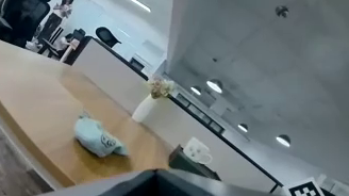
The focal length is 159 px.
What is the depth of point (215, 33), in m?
4.238
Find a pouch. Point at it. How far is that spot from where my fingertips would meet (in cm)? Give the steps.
Where the fingertips would meet: at (163, 165), depth: about 11.0 cm
Pouch: at (99, 136), depth: about 34.2 cm
Ahead = object depth - fingertip depth = 34.2 - 11.0 = 23.2 cm
Right of the fingertips: about -12.7 cm
Down from the fingertips: about 4.9 cm
Distance = sqrt(ahead^2 + right^2 + down^2) = sqrt(23.2^2 + (-12.7)^2 + 4.9^2) = 26.9 cm
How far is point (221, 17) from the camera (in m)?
3.553
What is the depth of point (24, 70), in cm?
43.5
